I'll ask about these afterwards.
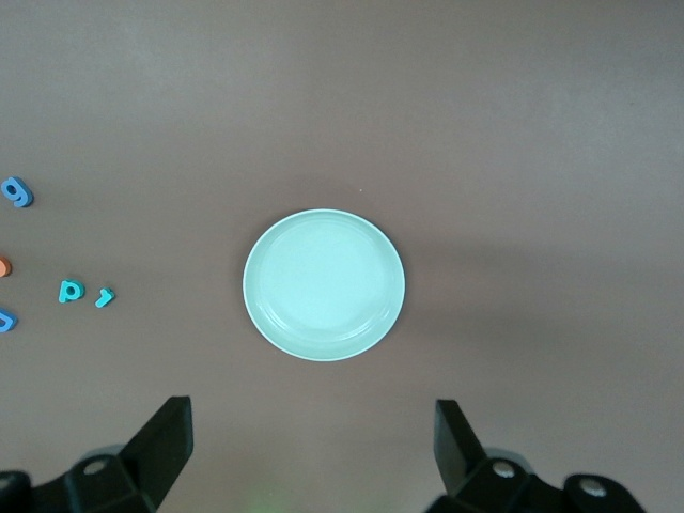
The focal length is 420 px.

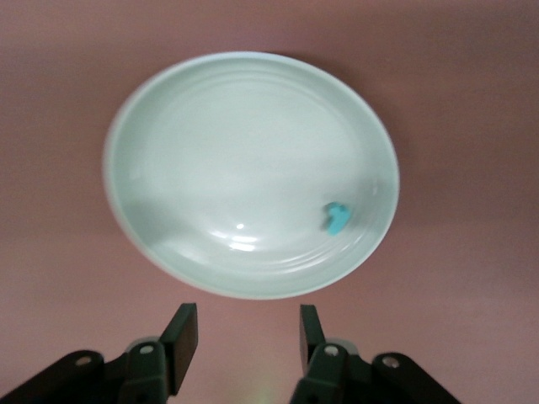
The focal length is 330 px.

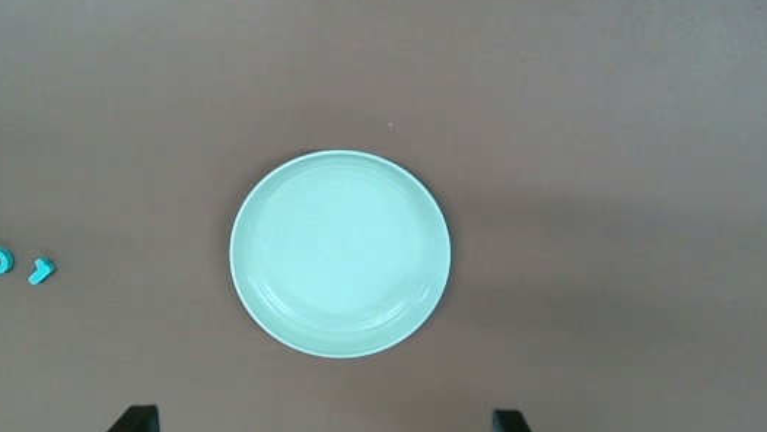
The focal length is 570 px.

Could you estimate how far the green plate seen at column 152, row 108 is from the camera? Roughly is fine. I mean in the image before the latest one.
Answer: 8 inches
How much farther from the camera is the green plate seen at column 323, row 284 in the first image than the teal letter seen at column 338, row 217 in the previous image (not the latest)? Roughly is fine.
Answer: 11 inches
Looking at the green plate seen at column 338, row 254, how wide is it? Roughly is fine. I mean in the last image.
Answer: 8 inches
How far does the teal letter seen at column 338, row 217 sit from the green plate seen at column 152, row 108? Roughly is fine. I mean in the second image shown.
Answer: 6 inches
